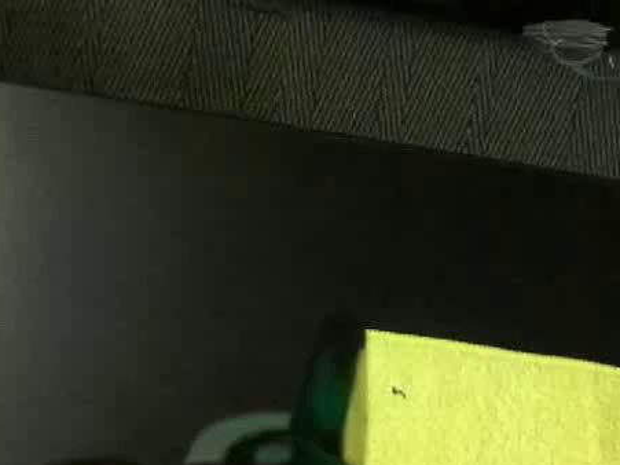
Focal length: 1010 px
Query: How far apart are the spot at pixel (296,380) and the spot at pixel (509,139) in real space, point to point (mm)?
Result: 725 millimeters.
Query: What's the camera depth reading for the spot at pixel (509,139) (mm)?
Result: 1258 millimeters.
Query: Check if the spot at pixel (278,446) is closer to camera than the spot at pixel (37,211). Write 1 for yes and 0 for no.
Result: 1
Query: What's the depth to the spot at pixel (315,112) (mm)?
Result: 1297 millimeters.
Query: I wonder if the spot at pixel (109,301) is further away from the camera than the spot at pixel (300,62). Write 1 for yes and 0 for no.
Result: 0
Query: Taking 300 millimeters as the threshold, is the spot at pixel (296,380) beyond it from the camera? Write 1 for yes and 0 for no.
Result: 1
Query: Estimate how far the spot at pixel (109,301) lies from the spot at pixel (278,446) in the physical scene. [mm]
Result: 512 millimeters.
